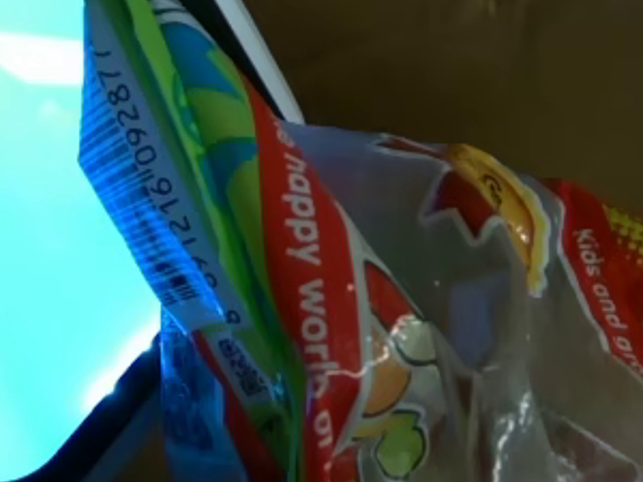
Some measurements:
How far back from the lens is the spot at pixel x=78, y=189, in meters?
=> Approximately 0.11 m
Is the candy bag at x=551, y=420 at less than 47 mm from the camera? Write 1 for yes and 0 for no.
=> 0
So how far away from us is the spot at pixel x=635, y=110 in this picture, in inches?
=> Approximately 8 in
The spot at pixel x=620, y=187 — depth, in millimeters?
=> Approximately 225 mm
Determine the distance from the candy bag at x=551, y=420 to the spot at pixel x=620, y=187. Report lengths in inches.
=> Approximately 6 in
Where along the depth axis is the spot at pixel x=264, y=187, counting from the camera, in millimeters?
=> Approximately 81 mm
